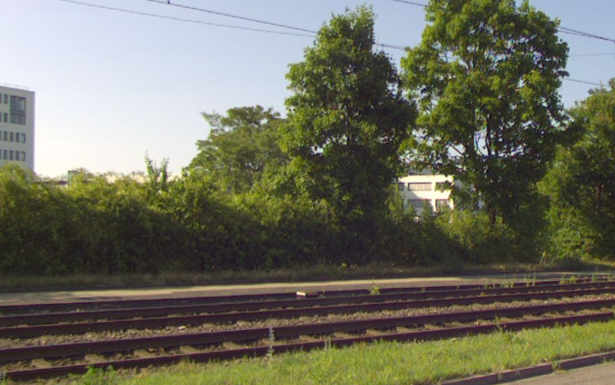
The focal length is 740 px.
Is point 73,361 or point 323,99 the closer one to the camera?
point 73,361

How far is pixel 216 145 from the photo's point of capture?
7541 cm

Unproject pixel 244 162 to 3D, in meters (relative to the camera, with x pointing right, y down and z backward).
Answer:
(-6.38, -2.91, -76.33)

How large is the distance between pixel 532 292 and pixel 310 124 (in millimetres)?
9604

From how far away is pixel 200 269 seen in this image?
23.6 m

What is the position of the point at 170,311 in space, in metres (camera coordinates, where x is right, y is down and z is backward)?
(-2.61, 2.19, -14.27)

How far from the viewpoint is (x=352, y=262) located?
26738 millimetres

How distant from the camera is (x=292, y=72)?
26.4 meters

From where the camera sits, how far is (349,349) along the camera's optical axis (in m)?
9.03

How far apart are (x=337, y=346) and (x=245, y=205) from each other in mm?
15362

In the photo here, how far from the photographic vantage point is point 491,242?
3098cm

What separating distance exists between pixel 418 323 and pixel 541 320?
2137 millimetres

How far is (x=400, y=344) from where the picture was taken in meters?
9.93

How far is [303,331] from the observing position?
11758 mm

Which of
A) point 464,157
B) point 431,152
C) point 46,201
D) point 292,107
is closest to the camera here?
point 46,201

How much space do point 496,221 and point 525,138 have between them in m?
3.66

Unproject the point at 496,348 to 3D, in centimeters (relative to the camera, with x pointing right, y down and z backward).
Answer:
(237, 188, -913)

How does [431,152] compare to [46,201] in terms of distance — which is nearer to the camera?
[46,201]

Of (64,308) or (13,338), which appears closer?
(13,338)

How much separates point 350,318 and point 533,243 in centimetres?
2032

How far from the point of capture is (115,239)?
2176cm

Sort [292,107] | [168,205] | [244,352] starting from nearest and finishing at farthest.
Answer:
1. [244,352]
2. [168,205]
3. [292,107]

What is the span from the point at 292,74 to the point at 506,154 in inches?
410
